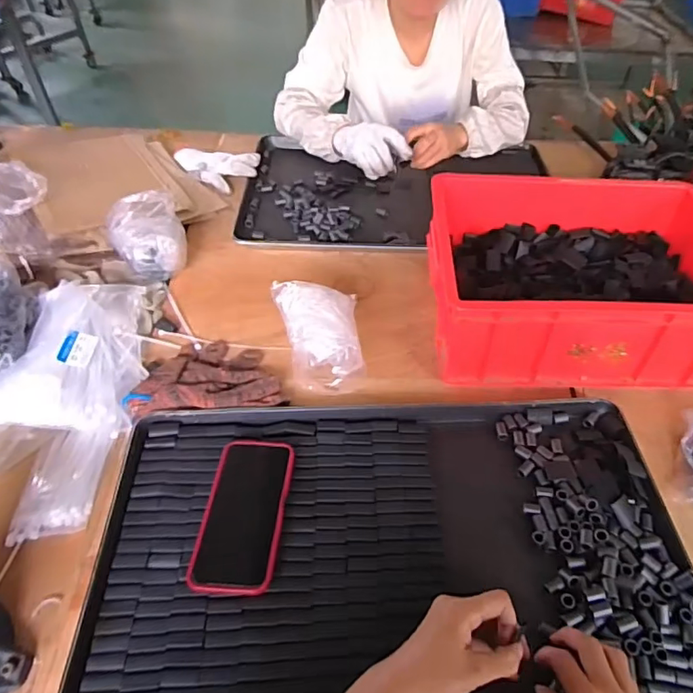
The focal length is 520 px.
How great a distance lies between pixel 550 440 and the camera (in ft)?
2.02

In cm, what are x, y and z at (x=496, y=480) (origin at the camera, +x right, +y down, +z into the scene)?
(17.4, 15.6, 57.3)

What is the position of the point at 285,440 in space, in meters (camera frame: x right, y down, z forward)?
(-0.068, 0.113, 0.613)

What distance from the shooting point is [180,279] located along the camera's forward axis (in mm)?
853

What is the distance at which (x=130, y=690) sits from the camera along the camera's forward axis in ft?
1.45

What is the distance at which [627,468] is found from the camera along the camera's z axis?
551 mm

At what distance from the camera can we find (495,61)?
1134 mm

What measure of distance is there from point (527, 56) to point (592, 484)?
2.42 metres

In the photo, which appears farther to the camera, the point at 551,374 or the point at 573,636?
the point at 551,374

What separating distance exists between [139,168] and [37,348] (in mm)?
471

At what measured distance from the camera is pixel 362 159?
3.153 ft

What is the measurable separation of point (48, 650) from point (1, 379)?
1.136 feet

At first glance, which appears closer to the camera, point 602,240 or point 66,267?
point 602,240

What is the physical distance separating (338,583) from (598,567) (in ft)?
0.86

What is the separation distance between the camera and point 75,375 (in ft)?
2.30

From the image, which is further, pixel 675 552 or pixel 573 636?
pixel 675 552

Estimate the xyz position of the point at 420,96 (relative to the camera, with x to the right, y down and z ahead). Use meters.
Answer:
(0.174, -0.549, 1.206)

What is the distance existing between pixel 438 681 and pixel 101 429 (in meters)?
0.48

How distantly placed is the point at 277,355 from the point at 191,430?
6.36 inches

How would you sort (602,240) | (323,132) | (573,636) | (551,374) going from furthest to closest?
(323,132) → (602,240) → (551,374) → (573,636)

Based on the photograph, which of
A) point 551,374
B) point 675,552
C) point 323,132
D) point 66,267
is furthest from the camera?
point 323,132

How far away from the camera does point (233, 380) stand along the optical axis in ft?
2.24

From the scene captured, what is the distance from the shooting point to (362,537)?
1.737 feet
